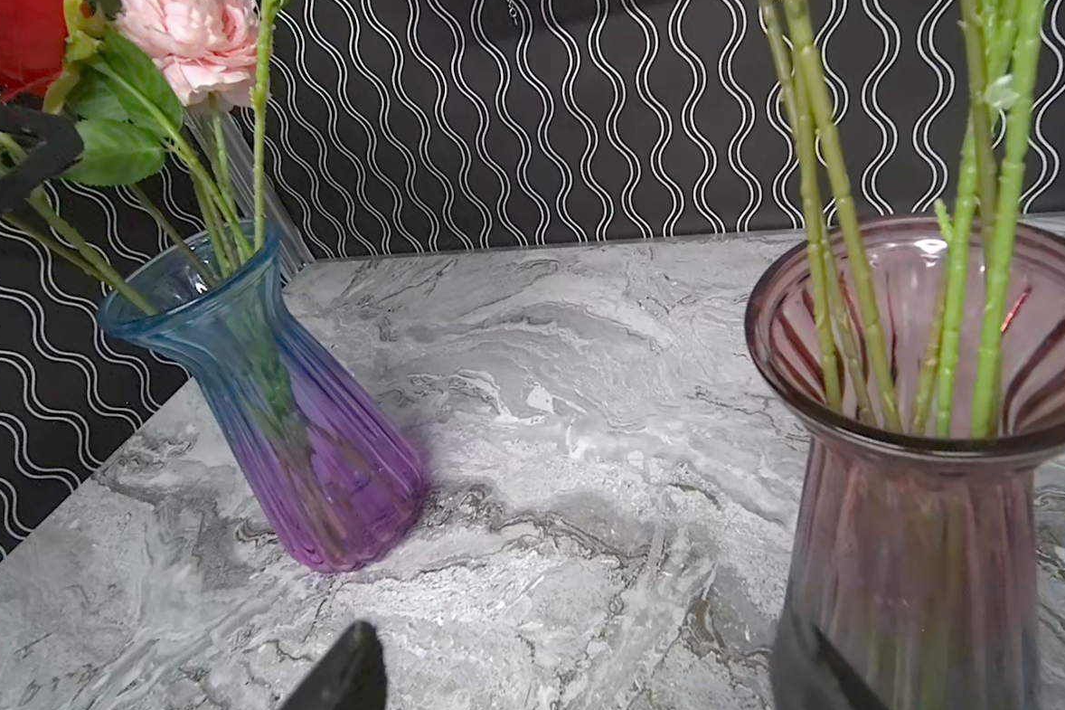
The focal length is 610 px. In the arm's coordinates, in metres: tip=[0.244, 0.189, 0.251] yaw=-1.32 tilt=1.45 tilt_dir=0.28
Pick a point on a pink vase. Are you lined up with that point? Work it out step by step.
Pink vase: at (914, 530)
Where the gripper would land if it went straight down: below the picture
Gap right in the picture ≈ 0.082 m
Gap up in the picture ≈ 0.061 m
Picture right, in the arm's axes = (cos(yaw), sin(yaw)) = (cos(-1.32), sin(-1.32)) = (0.248, -0.969)
Picture up, in the arm's axes = (-sin(yaw), cos(yaw)) = (0.969, 0.248)
Move = gap right × picture right + gap up × picture up = 0.082 × (0.248, -0.969) + 0.061 × (0.969, 0.248) = (0.079, -0.064) m
Target = tip + move = (0.244, 0.189) + (0.079, -0.064) = (0.323, 0.125) m
Distance to move = √(0.079² + (-0.064)²) = 0.102 m
Lined up (within 0.02 m)? 0.102 ≥ 0.02, so no
